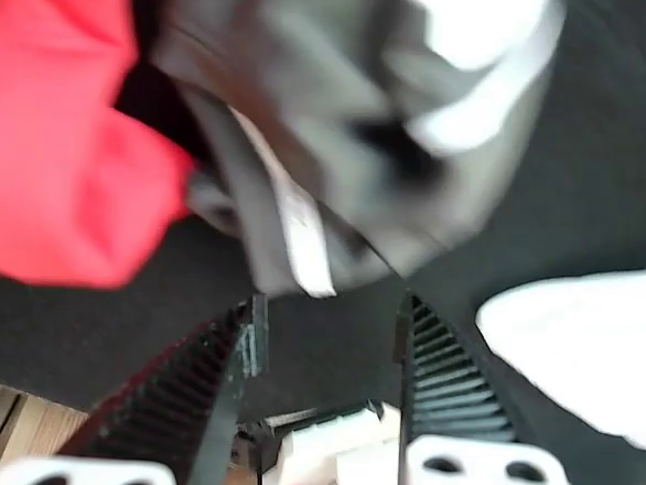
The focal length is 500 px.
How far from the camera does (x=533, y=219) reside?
0.761ft

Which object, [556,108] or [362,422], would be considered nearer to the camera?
[556,108]

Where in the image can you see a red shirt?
(53, 151)

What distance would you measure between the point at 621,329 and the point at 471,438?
0.814 ft

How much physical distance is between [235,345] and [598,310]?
9.27 inches

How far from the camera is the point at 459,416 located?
3.59 inches

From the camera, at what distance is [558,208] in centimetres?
23.1

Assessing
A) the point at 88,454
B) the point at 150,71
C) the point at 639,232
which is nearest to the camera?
the point at 88,454

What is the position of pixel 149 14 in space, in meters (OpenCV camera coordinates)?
(-0.058, -0.076, 0.167)

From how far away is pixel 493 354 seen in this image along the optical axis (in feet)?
0.944

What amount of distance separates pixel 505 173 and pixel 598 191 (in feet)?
0.156

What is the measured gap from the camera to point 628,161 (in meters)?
0.221

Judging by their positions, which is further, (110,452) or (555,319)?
(555,319)

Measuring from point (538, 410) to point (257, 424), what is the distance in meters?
0.177

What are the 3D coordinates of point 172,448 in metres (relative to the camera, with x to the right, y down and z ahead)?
(-0.025, 0.034, 0.083)

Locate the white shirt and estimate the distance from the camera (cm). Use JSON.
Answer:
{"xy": [582, 348], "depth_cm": 29.4}

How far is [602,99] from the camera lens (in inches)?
7.96

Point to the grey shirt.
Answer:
[384, 128]

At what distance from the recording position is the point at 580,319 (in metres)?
0.280

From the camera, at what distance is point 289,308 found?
0.787 feet
